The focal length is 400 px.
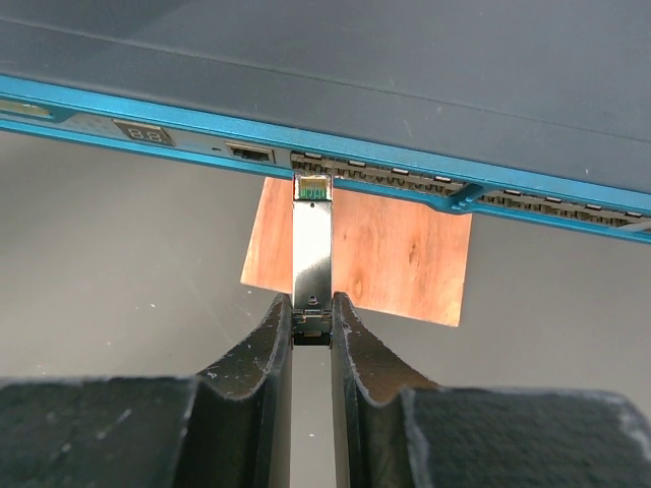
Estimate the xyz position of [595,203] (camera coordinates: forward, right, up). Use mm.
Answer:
(118, 81, 13)

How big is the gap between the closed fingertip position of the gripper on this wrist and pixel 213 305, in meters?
0.263

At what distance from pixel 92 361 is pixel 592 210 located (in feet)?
1.326

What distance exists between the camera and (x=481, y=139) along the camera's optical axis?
0.113 m

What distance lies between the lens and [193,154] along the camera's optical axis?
0.475 ft

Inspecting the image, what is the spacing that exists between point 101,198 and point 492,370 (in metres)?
0.432

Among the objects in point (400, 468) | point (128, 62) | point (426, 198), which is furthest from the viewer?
point (426, 198)

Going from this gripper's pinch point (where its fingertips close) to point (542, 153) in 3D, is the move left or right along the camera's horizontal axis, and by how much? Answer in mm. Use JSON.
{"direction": "right", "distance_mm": 66}

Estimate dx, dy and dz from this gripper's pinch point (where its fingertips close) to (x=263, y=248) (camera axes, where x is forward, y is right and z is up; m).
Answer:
(0.247, -0.057, 0.019)

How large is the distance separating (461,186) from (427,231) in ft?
0.951

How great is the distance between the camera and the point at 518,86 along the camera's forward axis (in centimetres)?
11.6

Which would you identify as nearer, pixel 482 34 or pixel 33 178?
pixel 482 34

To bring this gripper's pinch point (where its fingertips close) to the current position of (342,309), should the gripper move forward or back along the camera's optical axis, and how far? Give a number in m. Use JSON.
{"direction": "back", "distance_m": 0.021}

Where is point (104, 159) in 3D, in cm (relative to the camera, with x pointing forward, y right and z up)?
(40.2, -22.5, 9.0)

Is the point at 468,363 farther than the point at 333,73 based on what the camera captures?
Yes

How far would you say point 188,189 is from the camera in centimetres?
40.6

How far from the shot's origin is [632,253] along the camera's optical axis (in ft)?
1.465

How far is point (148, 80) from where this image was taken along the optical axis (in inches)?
4.29

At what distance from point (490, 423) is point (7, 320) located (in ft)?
1.501

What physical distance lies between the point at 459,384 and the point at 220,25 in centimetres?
38.7

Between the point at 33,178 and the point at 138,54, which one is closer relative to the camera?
the point at 138,54

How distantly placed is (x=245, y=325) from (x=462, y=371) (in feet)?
0.728

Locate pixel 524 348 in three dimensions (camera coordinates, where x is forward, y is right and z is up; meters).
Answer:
(0.412, 0.207, -0.105)

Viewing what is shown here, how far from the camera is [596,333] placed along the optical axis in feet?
1.392

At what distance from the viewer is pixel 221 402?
3.9 centimetres

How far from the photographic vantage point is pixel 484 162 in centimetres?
11.3

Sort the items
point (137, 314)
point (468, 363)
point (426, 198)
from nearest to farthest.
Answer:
1. point (426, 198)
2. point (137, 314)
3. point (468, 363)
